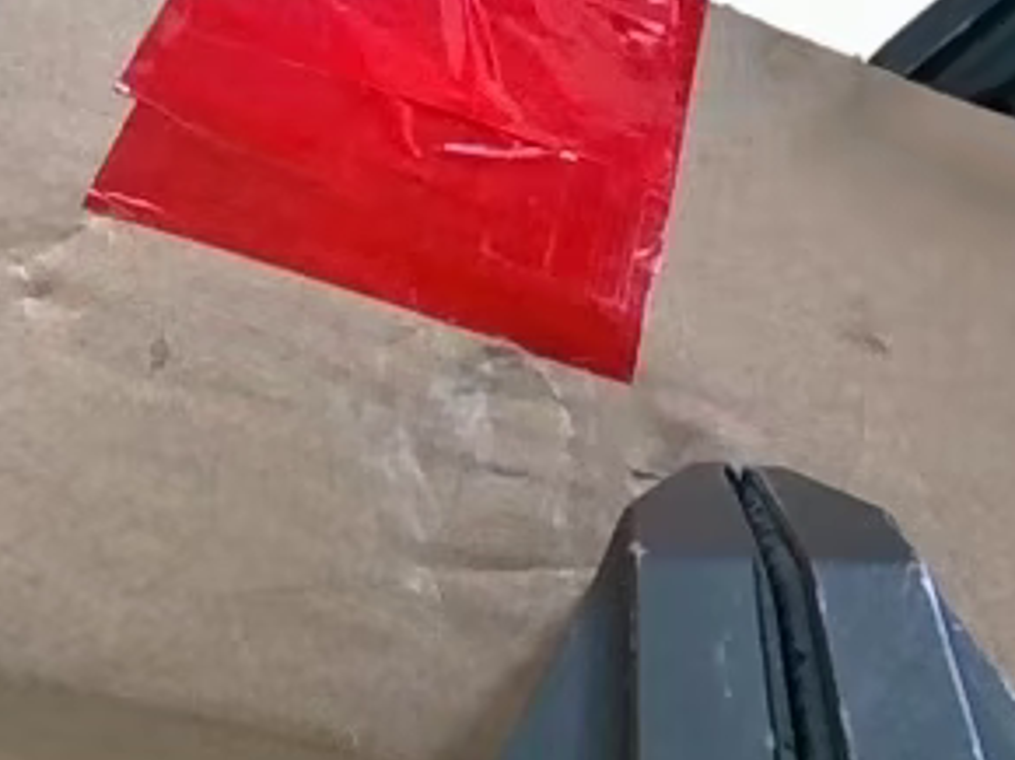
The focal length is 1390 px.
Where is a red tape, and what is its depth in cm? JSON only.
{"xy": [411, 99], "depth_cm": 12.4}
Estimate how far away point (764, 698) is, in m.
0.068
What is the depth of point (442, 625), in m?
0.096
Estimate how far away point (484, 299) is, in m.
0.115
